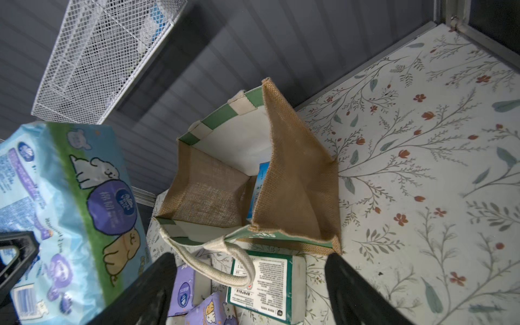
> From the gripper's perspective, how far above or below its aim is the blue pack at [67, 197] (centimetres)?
1.2 cm up
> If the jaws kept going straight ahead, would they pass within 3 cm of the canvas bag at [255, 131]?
Yes
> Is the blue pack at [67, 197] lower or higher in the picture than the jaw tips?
Higher
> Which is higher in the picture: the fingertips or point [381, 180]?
Point [381, 180]
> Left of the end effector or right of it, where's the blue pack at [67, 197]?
Left
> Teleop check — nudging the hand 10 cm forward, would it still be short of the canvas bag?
Yes
